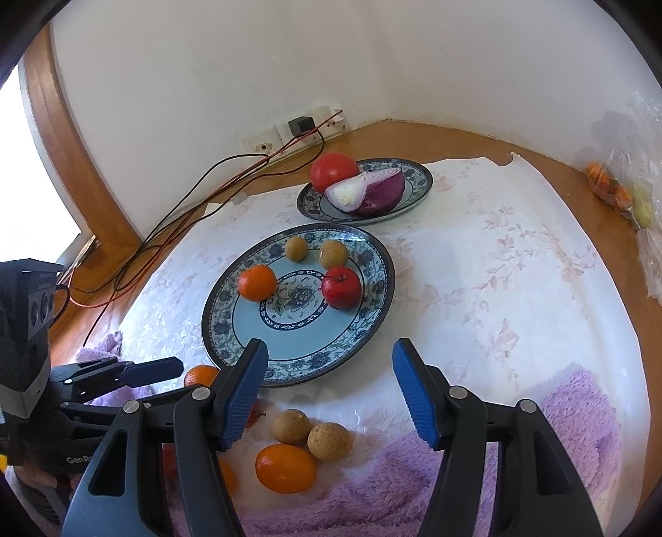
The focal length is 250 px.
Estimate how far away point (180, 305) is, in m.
0.270
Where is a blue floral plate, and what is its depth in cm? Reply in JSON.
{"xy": [309, 338], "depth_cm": 18.6}
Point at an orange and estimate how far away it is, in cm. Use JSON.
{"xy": [286, 469], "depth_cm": 10.4}
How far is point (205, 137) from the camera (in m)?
0.460
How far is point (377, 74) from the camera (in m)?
0.532
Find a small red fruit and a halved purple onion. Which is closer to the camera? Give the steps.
Small red fruit: at (341, 284), depth ≈ 18.1 cm
Halved purple onion: at (371, 193), depth ≈ 22.3 cm
Compare the depths: 18.1 < 22.3
Closer: small red fruit
